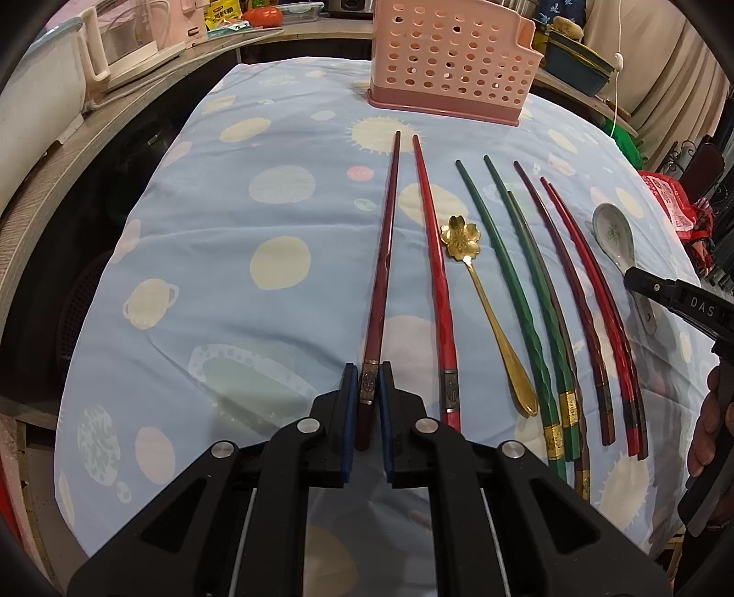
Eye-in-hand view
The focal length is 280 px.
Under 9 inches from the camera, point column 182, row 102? no
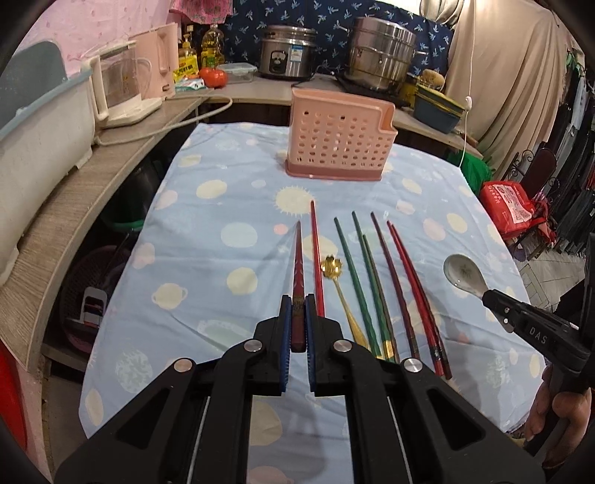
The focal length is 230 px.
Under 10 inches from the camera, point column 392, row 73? no
